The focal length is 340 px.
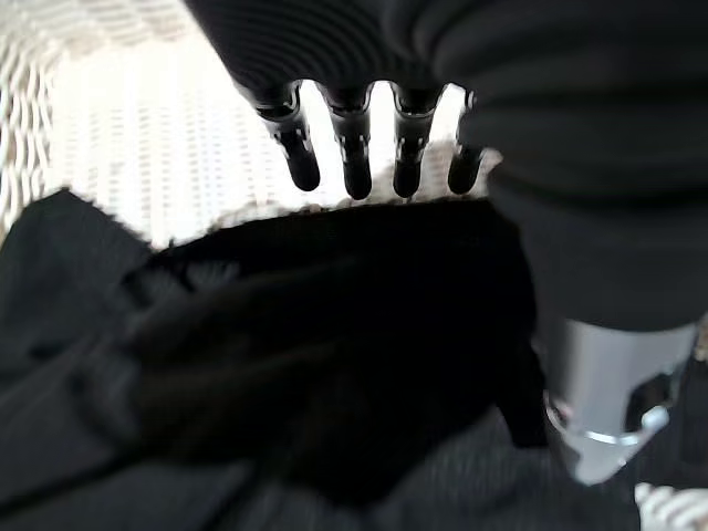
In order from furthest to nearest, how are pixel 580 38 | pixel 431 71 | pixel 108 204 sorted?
pixel 108 204 > pixel 431 71 > pixel 580 38

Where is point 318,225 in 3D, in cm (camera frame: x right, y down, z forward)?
(-2.4, -3.4, 19.5)

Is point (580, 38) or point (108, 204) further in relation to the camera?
point (108, 204)

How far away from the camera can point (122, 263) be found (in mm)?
191

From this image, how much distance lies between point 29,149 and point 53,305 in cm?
9.8

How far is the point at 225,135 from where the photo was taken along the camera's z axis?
209 millimetres

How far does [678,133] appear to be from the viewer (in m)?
0.043

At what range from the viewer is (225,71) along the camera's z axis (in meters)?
0.217

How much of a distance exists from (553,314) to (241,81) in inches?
3.43

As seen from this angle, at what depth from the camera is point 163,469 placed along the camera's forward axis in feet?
0.511

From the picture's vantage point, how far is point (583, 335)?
0.067 meters

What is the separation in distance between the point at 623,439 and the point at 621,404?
0.013 meters

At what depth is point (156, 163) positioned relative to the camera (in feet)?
0.671

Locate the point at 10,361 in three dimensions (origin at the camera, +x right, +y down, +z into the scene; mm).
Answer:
(-177, 39, 174)

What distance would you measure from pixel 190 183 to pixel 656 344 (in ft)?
0.713

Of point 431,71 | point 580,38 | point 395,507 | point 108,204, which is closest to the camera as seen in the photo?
point 580,38

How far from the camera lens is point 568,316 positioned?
0.067 m

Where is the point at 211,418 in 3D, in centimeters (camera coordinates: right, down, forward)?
(-7.0, 6.3, 16.3)

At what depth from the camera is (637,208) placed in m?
0.050

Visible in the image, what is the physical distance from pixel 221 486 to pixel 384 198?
16.3cm

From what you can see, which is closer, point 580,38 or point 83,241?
point 580,38

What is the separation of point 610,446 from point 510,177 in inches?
2.70

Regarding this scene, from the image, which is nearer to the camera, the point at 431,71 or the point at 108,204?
the point at 431,71
